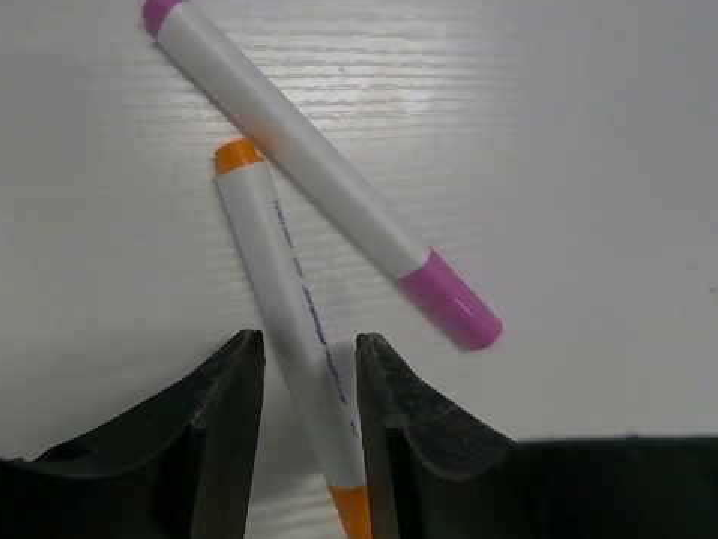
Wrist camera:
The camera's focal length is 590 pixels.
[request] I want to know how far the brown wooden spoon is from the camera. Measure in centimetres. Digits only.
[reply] not in view
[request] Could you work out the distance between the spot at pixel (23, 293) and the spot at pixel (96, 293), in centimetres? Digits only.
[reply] 1.7
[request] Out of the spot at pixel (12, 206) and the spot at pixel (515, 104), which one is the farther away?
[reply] spot at pixel (515, 104)
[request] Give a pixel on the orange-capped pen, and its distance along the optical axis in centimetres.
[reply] (281, 271), 14.9 centimeters
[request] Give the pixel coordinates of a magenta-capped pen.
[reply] (319, 188)
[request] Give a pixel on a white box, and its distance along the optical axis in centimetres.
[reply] white box not found
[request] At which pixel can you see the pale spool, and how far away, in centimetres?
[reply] not found
